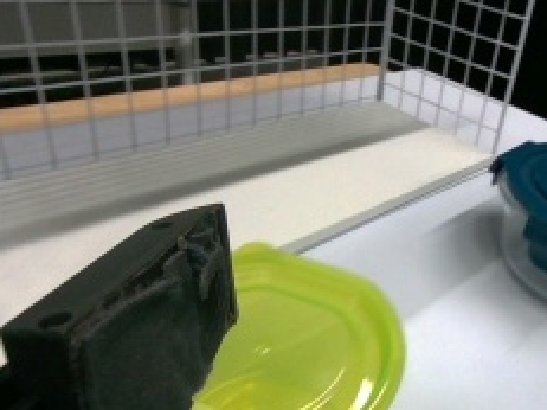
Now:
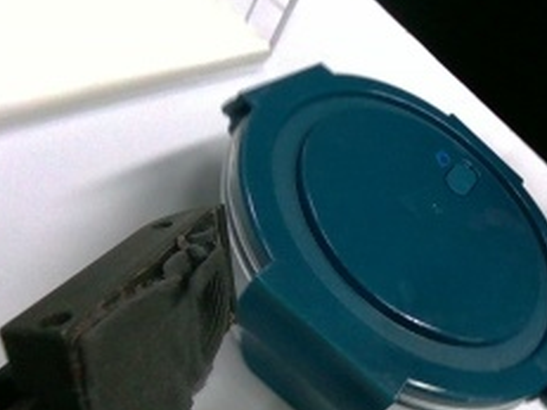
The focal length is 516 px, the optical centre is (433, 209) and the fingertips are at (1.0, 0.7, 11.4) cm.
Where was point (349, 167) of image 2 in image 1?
out of view
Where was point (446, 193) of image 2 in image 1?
out of view
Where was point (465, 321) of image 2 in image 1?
out of view
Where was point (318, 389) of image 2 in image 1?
out of view
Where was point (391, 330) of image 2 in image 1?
out of view
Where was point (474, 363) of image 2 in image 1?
out of view
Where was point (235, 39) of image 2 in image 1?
[474, 155]
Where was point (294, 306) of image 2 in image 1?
out of view
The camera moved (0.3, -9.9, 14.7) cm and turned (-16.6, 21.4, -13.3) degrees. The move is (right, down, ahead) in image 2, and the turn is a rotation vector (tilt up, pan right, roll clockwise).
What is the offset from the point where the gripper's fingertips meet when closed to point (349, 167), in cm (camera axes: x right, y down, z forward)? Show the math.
In image 1: out of view, so can't triangulate
Estimated depth: about 18.1 cm
Right of the camera = (x - centre x) * depth / focal length = (349 - 433) * 18.1 / 516 = -2.9 cm
Down from the camera = (y - centre y) * depth / focal length = (167 - 209) * 18.1 / 516 = -1.5 cm
Offset = (right, down, depth) - fingertips = (-2.9, -1.5, 18.1) - (1.0, 0.7, 11.4) = (-3.9, -2.2, 6.7) cm
Between the fingers? no
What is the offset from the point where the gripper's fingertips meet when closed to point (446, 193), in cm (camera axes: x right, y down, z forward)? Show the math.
In image 1: out of view, so can't triangulate
Estimated depth: about 20.6 cm
Right of the camera = (x - centre x) * depth / focal length = (446 - 433) * 20.6 / 516 = 0.5 cm
Down from the camera = (y - centre y) * depth / focal length = (193 - 209) * 20.6 / 516 = -0.6 cm
Offset = (right, down, depth) - fingertips = (0.5, -0.6, 20.6) - (1.0, 0.7, 11.4) = (-0.5, -1.3, 9.2) cm
Between the fingers? no
